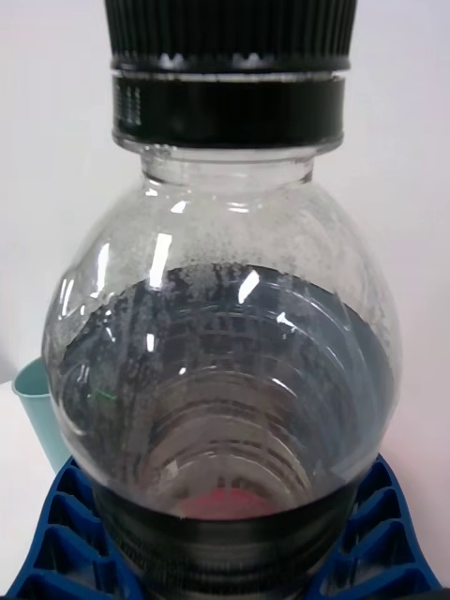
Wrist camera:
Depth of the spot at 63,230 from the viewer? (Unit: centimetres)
About 62.4 centimetres from the camera.
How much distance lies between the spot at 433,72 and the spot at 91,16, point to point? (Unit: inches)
Somewhere around 17.1 inches.
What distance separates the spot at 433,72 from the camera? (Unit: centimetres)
The camera is 40.8 centimetres from the spot at 433,72.
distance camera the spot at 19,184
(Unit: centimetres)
That's 61.3 centimetres.
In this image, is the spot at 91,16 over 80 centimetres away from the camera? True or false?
False
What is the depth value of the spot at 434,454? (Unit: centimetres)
It's roughly 50.6 centimetres from the lens.
